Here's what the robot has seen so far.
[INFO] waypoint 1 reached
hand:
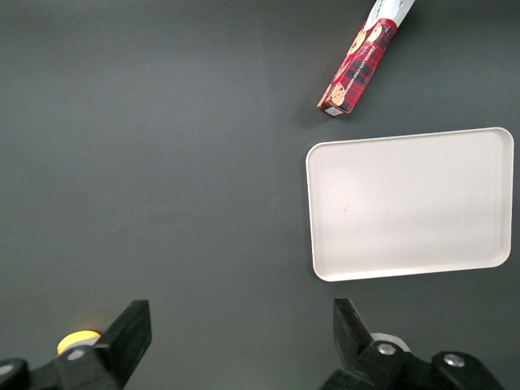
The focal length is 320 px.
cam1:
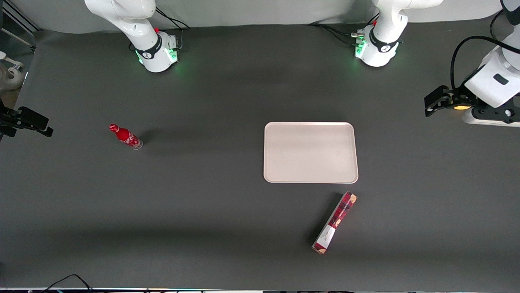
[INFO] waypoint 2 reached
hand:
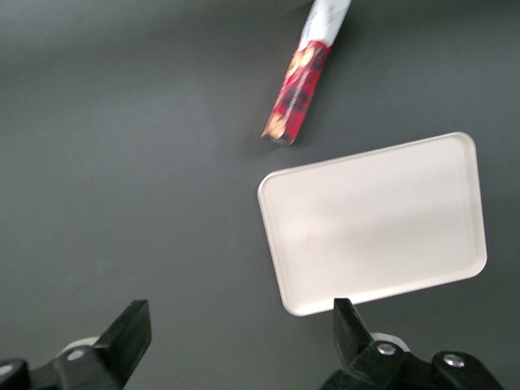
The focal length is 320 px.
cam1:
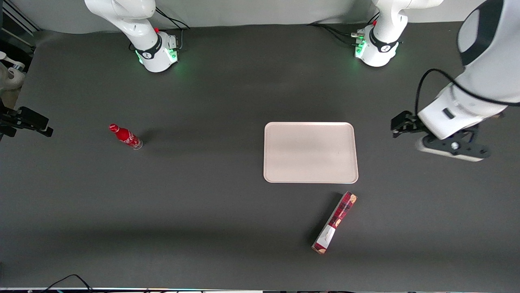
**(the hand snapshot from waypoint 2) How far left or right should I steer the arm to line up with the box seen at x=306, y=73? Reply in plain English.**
Roughly 2.9 in to the right for the box seen at x=306, y=73.

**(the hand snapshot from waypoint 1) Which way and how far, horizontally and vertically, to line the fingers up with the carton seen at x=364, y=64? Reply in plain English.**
6.6 in to the right and 7.9 in up to line up with the carton seen at x=364, y=64.

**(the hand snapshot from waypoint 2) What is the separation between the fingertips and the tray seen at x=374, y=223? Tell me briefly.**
About 17.5 in from the tray seen at x=374, y=223.

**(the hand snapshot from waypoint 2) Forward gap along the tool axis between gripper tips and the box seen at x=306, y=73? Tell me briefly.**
11.9 in more.

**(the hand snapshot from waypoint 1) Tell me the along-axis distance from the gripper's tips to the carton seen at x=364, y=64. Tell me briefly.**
Close to 13.6 in.

